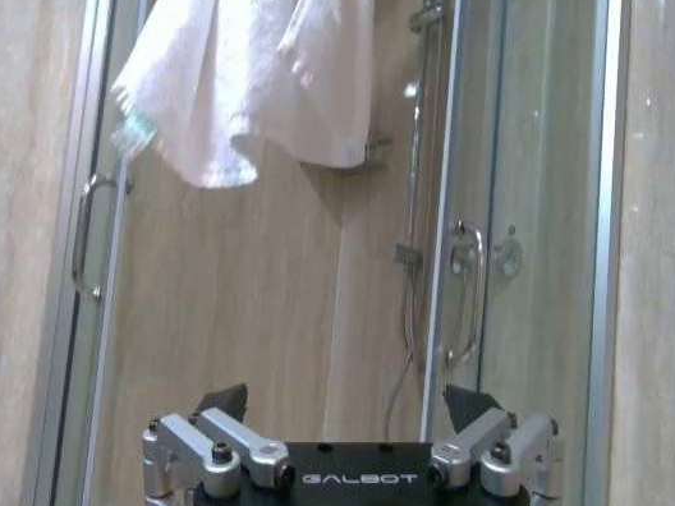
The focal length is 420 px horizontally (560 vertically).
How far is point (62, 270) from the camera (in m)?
0.956
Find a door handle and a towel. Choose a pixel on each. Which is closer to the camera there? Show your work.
Door handle: at (97, 182), depth: about 68.7 cm
Towel: at (239, 70), depth: about 44.4 cm
Comparison: 44.4 < 68.7
Closer: towel
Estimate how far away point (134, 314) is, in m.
1.118
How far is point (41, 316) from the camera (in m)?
0.985
